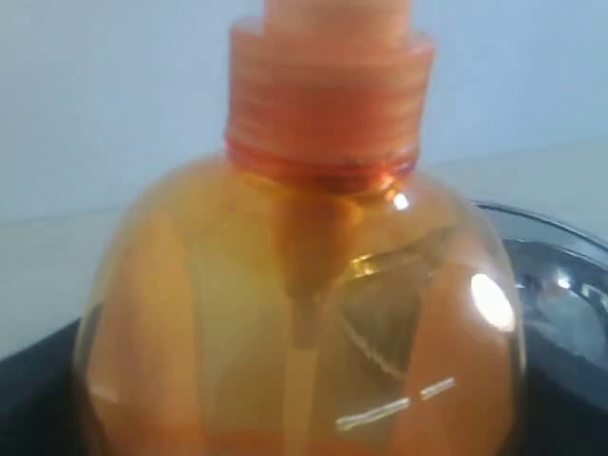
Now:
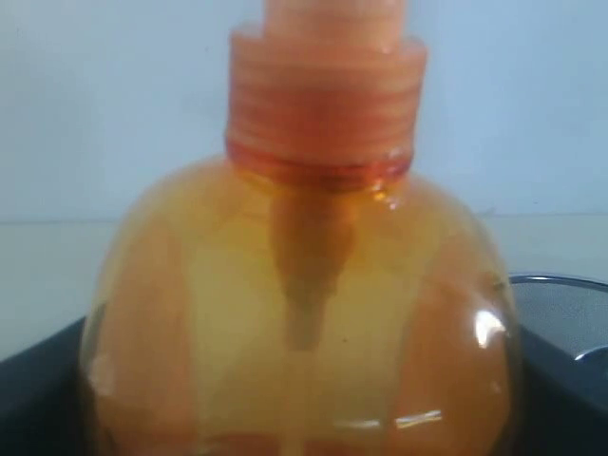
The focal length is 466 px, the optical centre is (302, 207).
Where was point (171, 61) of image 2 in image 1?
[115, 70]
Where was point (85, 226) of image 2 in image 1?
[53, 224]
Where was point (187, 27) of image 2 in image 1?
[126, 40]
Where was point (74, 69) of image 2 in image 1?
[29, 86]
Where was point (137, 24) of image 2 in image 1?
[81, 41]
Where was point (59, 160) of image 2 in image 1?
[23, 167]
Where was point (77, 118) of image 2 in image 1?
[36, 128]
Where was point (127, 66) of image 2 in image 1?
[77, 79]
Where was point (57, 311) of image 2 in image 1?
[47, 292]
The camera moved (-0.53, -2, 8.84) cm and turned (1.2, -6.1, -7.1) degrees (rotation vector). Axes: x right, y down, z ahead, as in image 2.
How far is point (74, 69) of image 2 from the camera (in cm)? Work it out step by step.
Same point in image 1: (29, 86)
Lens distortion: small
Corrected for the turn = (29, 86) rotated by (-1.2, 6.1, 7.1) degrees = (108, 74)
Disparity in x = 108 − 74 = 34 px
Pixels from centre = 108 − 302 = -194 px
Depth = (focal length × move right − pixels from centre × move ahead) ÷ disparity = (466 × (-0.53) − (-194) × 8.84) ÷ 34 = (-246.98 − (-1714.96)) ÷ 34 = 1467.98 ÷ 34 = 43.2 cm
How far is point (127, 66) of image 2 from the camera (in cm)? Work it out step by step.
Same point in image 1: (77, 79)
Lens distortion: small
Corrected for the turn = (77, 79) rotated by (-1.2, 6.1, 7.1) degrees = (152, 72)
Disparity in x = 152 − 127 = 25 px
Pixels from centre = 152 − 302 = -150 px
Depth = (focal length × move right − pixels from centre × move ahead) ÷ disparity = (466 × (-0.53) − (-150) × 8.84) ÷ 25 = (-246.98 − (-1326)) ÷ 25 = 1079.02 ÷ 25 = 43.2 cm
